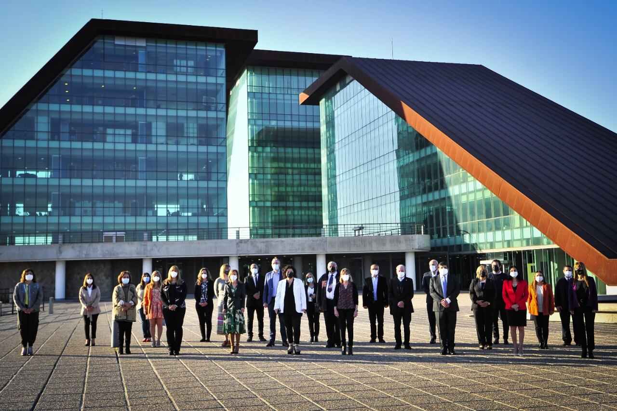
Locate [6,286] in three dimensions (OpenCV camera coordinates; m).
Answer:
(-23.30, 6.28, 50.28)

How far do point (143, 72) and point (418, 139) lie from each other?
31.1 meters

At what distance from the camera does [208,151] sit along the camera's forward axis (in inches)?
2566

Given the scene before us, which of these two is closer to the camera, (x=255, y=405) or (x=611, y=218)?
(x=255, y=405)

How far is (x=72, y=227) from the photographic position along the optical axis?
200 feet

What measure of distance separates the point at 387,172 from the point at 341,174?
10352 mm

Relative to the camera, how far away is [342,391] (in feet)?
28.7

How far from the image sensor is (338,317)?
44.0 ft

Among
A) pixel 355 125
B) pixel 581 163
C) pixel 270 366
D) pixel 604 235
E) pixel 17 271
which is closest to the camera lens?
pixel 270 366

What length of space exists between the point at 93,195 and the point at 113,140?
578cm

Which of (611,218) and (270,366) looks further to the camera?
(611,218)

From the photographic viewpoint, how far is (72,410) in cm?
783

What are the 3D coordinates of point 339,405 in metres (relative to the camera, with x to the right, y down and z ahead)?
(0.37, 2.40, 7.84)

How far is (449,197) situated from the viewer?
149 ft

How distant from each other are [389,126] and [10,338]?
39.4 metres

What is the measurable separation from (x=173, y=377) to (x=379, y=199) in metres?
46.8

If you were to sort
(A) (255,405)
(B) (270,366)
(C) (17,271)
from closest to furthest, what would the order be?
1. (A) (255,405)
2. (B) (270,366)
3. (C) (17,271)

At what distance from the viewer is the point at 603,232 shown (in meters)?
26.4

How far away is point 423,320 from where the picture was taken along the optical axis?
2114 cm

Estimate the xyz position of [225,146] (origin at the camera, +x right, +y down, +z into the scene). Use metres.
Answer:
(-8.27, -5.88, 65.31)

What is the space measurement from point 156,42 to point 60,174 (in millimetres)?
16423

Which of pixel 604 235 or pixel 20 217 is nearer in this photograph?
pixel 604 235

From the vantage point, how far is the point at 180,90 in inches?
2584
